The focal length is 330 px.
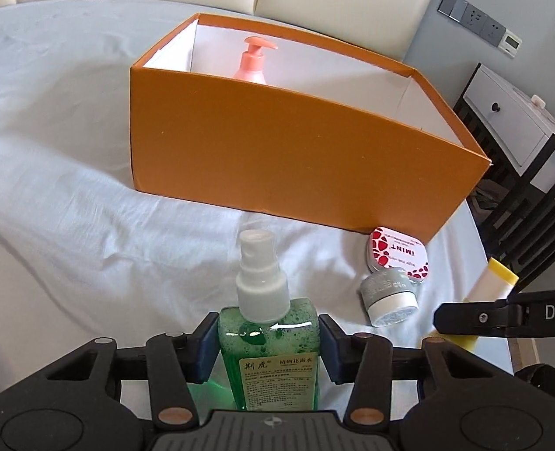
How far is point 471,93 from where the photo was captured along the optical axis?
89.8 cm

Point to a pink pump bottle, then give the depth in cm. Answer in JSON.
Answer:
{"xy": [254, 60], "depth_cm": 36.1}

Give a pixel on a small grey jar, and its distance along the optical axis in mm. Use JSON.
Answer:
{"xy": [391, 301], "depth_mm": 238}

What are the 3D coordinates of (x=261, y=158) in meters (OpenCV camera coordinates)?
(-0.012, -0.052, 0.252)

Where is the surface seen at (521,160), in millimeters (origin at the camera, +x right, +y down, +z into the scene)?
(607, -170, 637)

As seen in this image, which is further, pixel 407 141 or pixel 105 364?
pixel 407 141

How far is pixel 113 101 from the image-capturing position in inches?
14.42

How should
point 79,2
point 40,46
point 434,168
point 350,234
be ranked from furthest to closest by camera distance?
point 79,2 → point 40,46 → point 350,234 → point 434,168

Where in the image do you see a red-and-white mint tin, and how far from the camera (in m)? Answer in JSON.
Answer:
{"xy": [397, 252], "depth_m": 0.279}

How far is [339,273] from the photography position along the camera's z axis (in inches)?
10.85

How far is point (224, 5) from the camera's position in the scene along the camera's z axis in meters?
0.821

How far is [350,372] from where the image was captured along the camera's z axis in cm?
9.7

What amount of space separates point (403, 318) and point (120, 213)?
0.252 metres

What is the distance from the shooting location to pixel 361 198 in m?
0.278

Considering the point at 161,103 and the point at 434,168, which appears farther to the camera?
the point at 434,168

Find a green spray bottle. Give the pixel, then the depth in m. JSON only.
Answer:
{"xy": [270, 371], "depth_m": 0.126}

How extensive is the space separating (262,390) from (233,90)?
184 mm

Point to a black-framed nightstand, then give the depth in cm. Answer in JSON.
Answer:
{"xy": [533, 148], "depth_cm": 59.5}

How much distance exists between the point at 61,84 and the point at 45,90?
0.027 metres

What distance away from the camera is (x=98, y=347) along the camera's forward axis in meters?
0.082

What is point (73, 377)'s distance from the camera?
0.071 metres

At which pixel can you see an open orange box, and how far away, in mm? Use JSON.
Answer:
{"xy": [293, 156], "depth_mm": 249}

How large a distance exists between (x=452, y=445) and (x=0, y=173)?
0.386 meters
